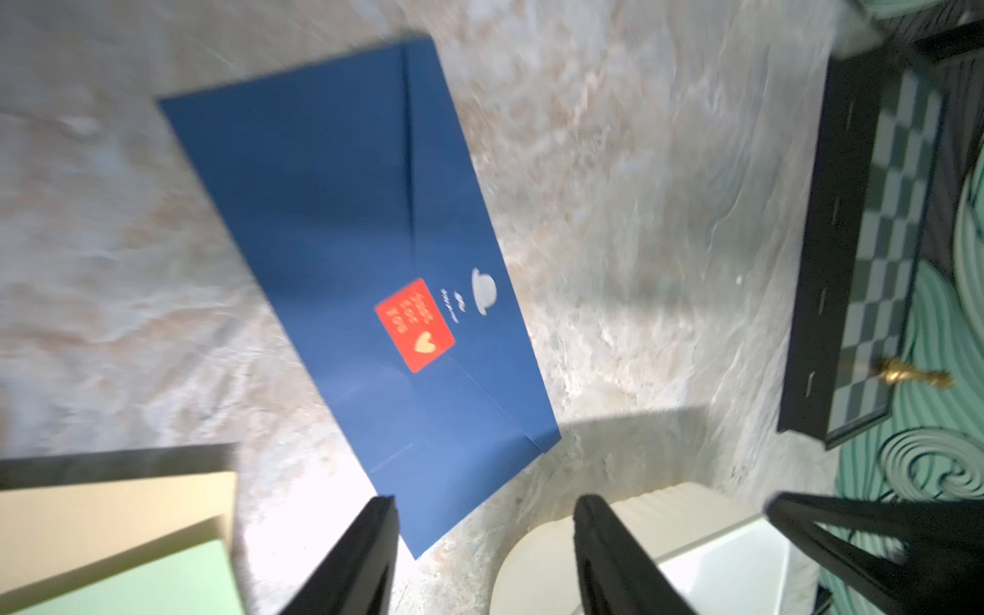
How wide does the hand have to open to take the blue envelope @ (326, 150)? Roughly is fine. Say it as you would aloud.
eleven centimetres
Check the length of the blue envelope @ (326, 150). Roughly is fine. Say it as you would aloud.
twenty-two centimetres
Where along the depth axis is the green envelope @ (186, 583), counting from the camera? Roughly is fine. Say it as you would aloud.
fourteen centimetres
